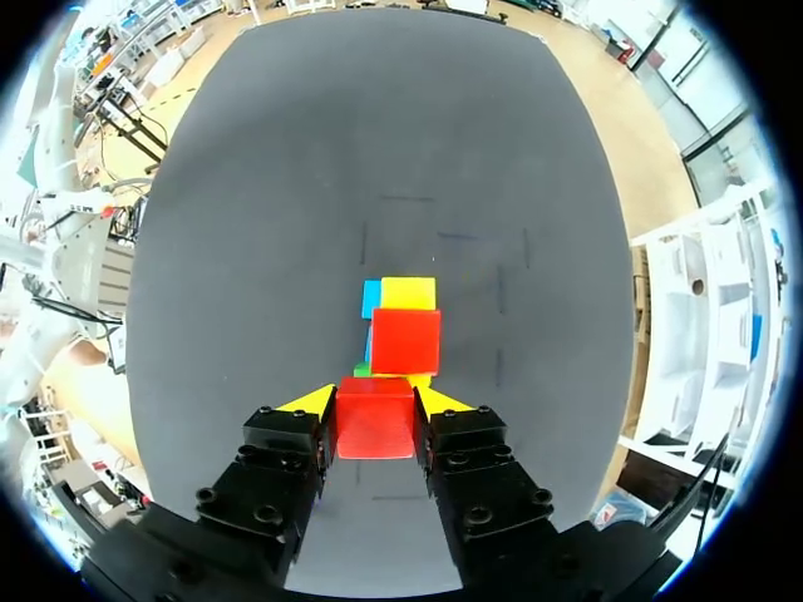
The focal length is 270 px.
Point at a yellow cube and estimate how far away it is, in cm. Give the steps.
Location: (403, 294)
Opposite edges: (382, 293), (434, 293)
Span in pixels = 434 − 382 = 52 px
Actual span ≈ 3.3 cm
Distance from the camera = focal length × actual span / span in pixels = 270 × 3.3 / 52 = 17.1 cm
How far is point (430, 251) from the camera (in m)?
0.237
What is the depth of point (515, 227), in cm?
23.8
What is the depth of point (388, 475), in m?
0.213
